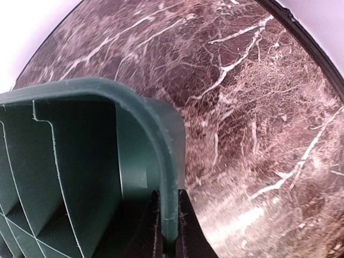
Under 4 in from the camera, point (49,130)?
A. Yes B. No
B
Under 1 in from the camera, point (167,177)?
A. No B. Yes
A
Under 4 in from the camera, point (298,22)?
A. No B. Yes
A
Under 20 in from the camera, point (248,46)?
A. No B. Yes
B
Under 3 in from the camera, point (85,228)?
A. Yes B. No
B
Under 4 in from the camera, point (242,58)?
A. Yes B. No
B
